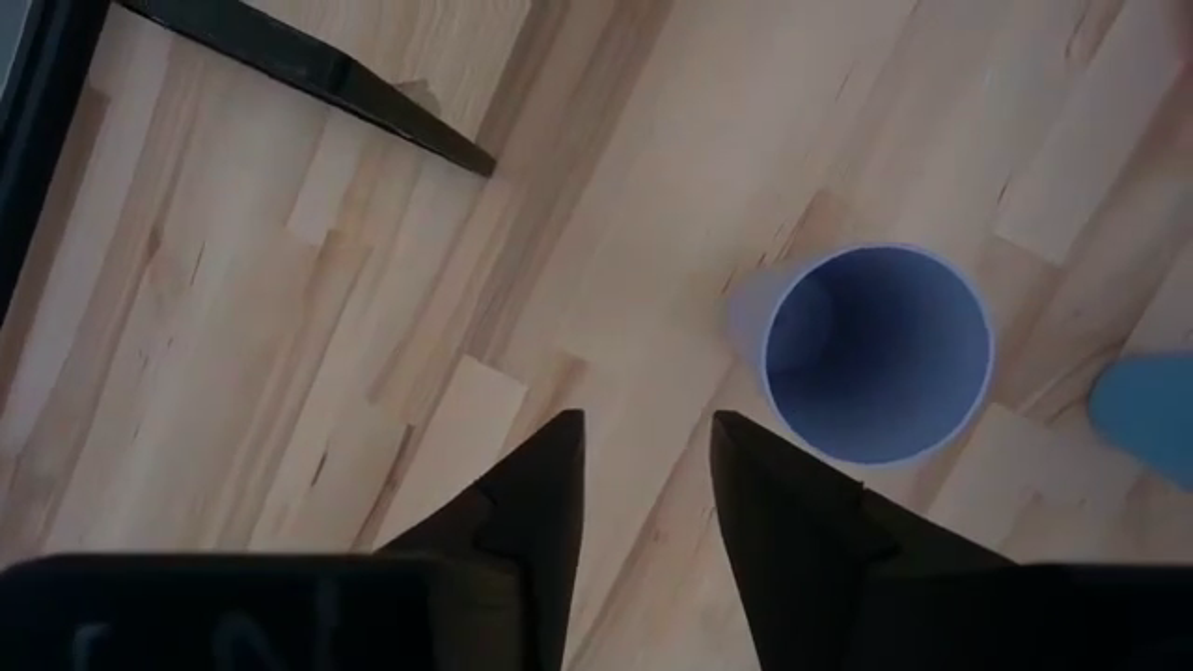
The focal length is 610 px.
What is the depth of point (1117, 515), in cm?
33.2
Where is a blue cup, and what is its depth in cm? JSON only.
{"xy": [860, 325], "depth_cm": 29.5}
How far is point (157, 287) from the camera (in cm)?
34.2
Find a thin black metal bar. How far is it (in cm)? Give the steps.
Location: (230, 27)
Opposite edges: (303, 90), (326, 43)
Span in pixels = sqrt((326 - 303)**2 + (90 - 43)**2) = 52 px
Physical span ~ 1.3 cm
Distance = focal length * physical span / span in pixels = 610 * 1.3 / 52 = 15.2 cm
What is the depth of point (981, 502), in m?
0.335
